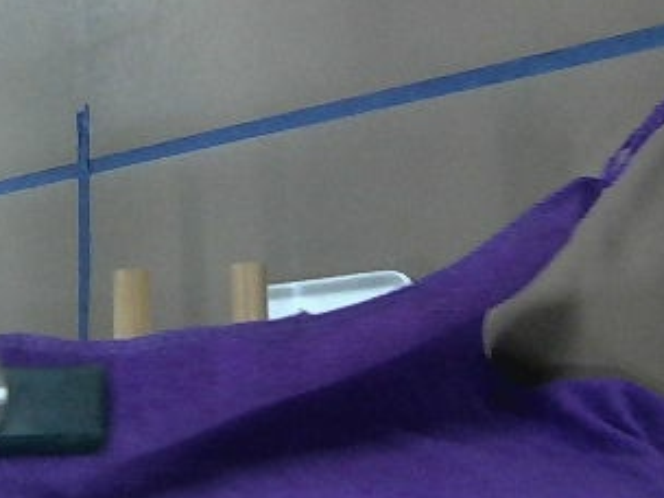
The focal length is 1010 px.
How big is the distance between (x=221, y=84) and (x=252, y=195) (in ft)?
0.235

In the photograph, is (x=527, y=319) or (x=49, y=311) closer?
(x=527, y=319)

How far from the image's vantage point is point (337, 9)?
543mm

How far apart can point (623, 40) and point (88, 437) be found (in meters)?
0.307

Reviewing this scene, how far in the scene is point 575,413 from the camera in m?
0.446

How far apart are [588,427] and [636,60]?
0.533ft

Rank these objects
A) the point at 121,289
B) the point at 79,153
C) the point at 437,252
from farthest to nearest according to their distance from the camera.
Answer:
the point at 79,153 → the point at 437,252 → the point at 121,289

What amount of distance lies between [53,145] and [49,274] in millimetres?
85

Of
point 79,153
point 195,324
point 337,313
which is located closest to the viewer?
point 337,313

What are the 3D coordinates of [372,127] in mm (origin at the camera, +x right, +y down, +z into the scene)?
(21, -63, 526)

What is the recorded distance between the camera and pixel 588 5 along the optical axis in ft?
1.537

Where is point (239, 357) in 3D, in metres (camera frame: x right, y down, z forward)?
(-0.028, 0.032, 0.305)

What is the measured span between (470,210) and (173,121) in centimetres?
20.3

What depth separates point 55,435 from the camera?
27.1 centimetres

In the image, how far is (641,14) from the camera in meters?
0.455

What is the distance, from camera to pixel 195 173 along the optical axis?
0.590 meters

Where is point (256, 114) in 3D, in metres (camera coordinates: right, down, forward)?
(-0.043, -0.076, 0.568)

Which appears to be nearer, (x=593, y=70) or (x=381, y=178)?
(x=593, y=70)

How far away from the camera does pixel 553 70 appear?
0.476 meters

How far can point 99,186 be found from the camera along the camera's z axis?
632mm

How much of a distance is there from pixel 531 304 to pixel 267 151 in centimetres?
17.4

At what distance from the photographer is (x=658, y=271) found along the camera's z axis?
445 mm

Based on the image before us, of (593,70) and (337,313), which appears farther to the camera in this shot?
(593,70)
